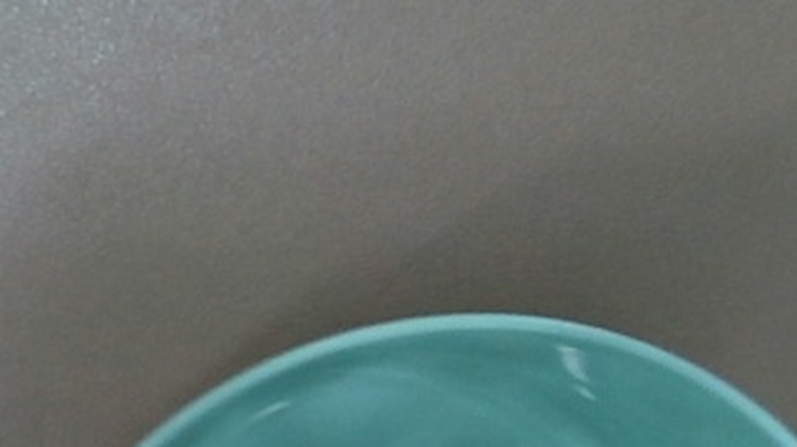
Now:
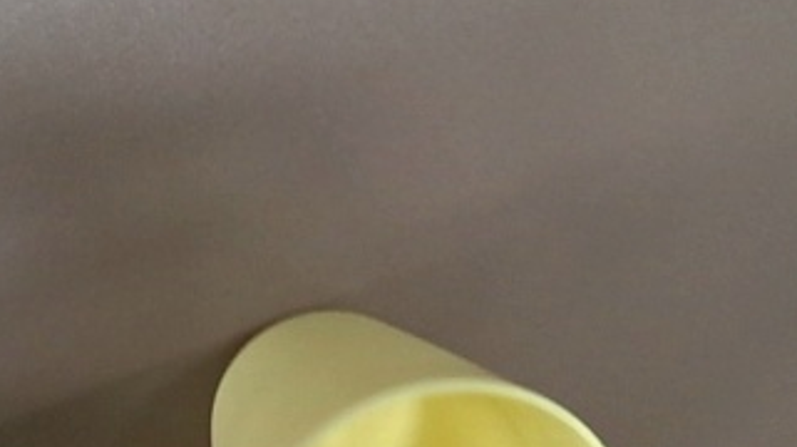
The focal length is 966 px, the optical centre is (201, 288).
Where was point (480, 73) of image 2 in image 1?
out of view
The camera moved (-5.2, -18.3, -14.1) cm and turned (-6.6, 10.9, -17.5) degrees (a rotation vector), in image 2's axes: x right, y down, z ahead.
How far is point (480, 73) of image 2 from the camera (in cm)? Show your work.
Same point in image 1: out of view, so can't triangulate
Depth by eye ≈ 22.8 cm
